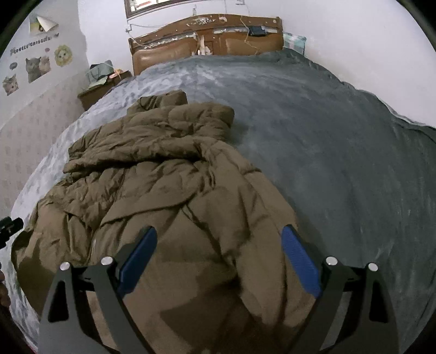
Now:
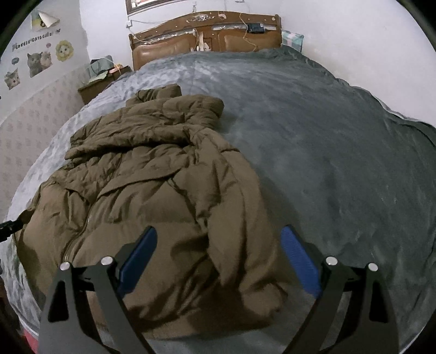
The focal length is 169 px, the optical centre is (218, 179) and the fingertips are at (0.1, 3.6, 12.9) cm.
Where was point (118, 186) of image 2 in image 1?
[124, 215]
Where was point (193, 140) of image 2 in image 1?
[205, 156]
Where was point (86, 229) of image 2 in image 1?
[90, 260]
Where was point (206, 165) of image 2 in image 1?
[229, 192]
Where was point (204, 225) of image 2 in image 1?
[233, 264]
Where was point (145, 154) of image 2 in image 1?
[152, 171]
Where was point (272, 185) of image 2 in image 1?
[294, 206]
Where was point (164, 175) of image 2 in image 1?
[178, 202]
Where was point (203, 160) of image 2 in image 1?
[223, 185]
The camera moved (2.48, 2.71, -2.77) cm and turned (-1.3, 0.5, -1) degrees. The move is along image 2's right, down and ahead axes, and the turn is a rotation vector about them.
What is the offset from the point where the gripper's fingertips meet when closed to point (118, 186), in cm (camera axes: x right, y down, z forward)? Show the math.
Same point in image 1: (124, 215)
Lens distortion: too large to triangulate
Depth ≈ 21.1 cm
Right of the camera ≈ -14.3 cm
Down from the camera ≈ 1.1 cm
From the fingertips = (right, down, depth) − fingertips = (-14.3, 1.1, 21.1) − (0.1, 3.6, 12.9) = (-14.4, -2.5, 8.2) cm
Between the fingers? no
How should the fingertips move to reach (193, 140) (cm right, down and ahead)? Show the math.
Same point in image 1: (205, 156)
Lens distortion: small
Corrected for the turn = (205, 156) rotated by (1.3, -0.5, 1) degrees = (204, 152)
Disparity in y = 152 − 140 = 12 px
Pixels from centre = 152 − 179 = -27 px
Depth = (focal length × move down − pixels from centre × move ahead) ÷ disparity = (169 × 2.71 − (-27) × (-2.77)) ÷ 12 = (457.99 − 74.79) ÷ 12 = 383.2 ÷ 12 = 31.9 cm
Right of the camera ≈ -4.9 cm
Down from the camera ≈ -7.5 cm
From the fingertips = (right, down, depth) − fingertips = (-4.9, -7.5, 31.9) − (0.1, 3.6, 12.9) = (-5.0, -11.1, 19.0) cm
Between the fingers? no
